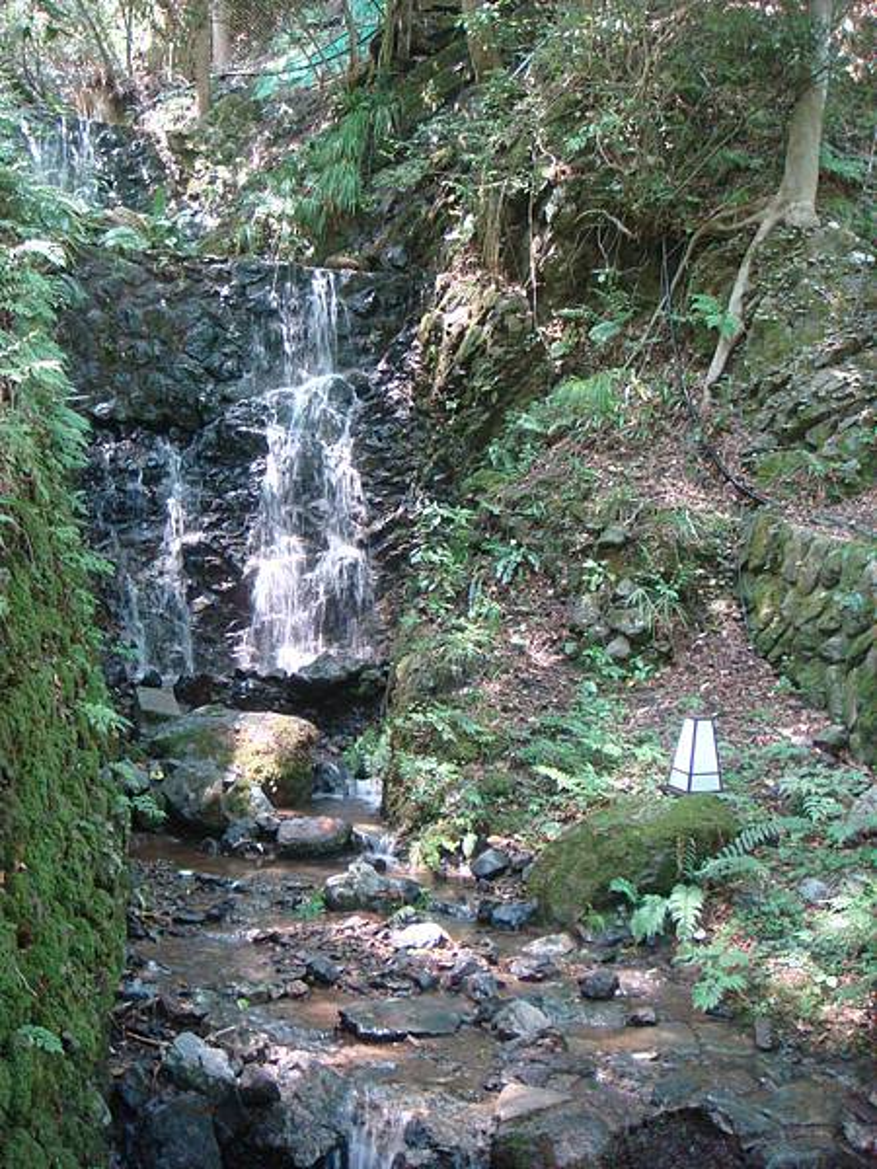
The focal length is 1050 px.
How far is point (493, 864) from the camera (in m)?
6.754
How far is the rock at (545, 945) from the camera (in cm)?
579.7
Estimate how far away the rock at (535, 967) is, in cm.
554.3
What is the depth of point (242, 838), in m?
7.430
